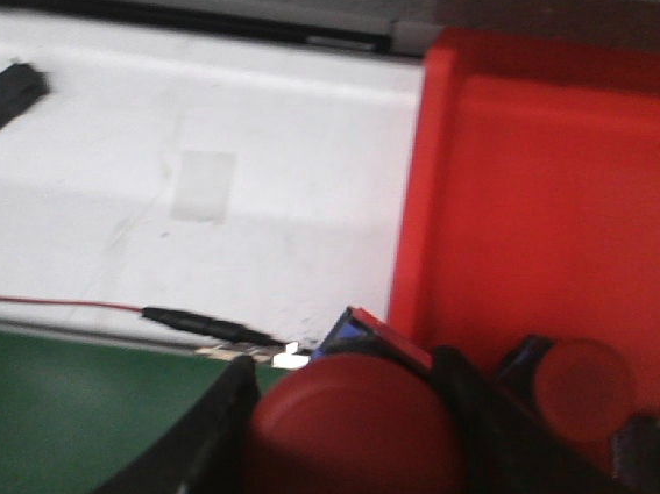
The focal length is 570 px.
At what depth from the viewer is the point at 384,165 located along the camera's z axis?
0.323 m

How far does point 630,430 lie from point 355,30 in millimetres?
253

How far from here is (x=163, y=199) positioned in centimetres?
32.2

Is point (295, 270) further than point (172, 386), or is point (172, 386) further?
point (295, 270)

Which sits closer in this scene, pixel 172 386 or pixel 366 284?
pixel 172 386

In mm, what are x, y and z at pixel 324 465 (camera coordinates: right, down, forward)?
(-1, 31, 83)

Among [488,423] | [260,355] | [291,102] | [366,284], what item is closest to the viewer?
[488,423]

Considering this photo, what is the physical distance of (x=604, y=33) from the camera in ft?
0.856

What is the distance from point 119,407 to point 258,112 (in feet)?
0.584

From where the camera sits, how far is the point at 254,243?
1.035 feet

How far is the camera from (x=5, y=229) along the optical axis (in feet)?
1.045

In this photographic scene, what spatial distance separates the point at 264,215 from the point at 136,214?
0.231 feet

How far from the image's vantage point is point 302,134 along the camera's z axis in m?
0.329

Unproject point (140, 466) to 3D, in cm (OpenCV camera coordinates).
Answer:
(-2.5, 2.9, 7.6)

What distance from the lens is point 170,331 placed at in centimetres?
30.5

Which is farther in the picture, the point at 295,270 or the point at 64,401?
the point at 295,270

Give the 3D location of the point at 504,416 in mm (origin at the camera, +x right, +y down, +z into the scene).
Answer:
(26, 25, 85)

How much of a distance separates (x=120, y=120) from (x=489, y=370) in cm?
24.7

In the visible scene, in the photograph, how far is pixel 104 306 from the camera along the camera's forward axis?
309 mm

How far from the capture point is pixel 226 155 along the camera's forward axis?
0.328 m

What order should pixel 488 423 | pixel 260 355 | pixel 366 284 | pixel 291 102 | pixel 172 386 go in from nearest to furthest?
pixel 488 423 → pixel 172 386 → pixel 260 355 → pixel 366 284 → pixel 291 102

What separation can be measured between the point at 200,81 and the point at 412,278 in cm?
17.1

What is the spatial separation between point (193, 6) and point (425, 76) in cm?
14.1
